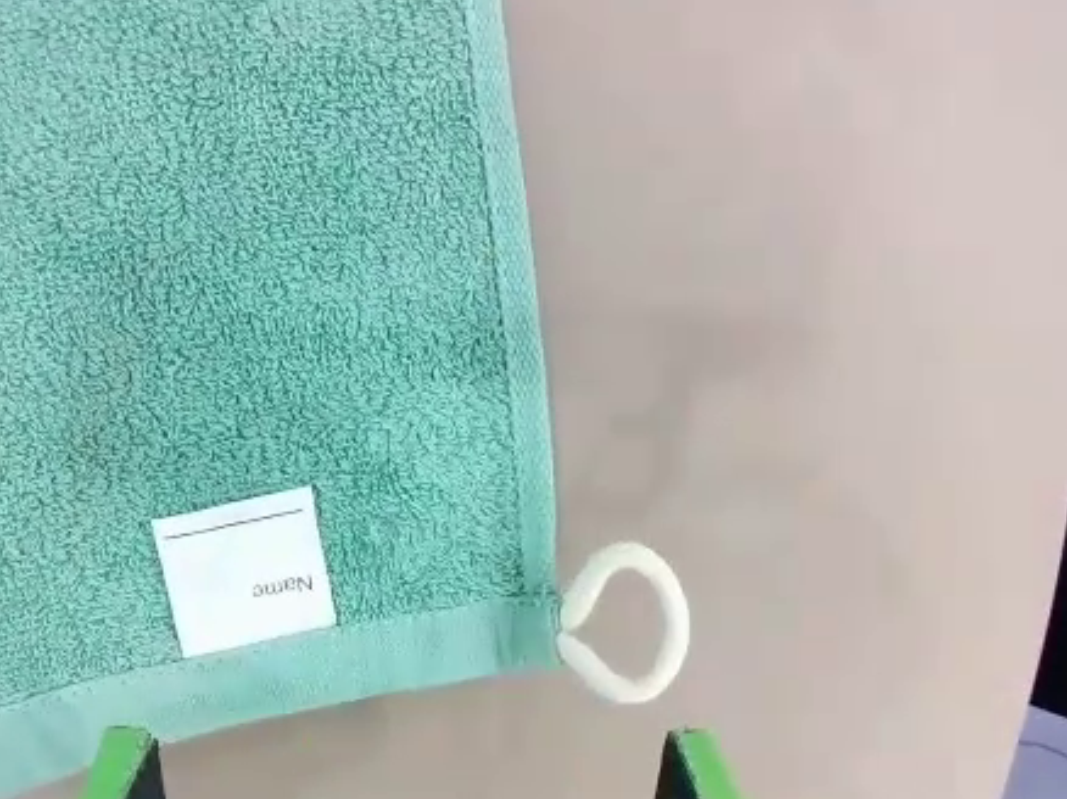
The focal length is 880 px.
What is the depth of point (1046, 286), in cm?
21.0
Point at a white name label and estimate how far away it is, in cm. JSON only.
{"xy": [242, 571], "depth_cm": 17.7}
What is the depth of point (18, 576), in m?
0.17
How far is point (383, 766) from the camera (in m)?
0.20
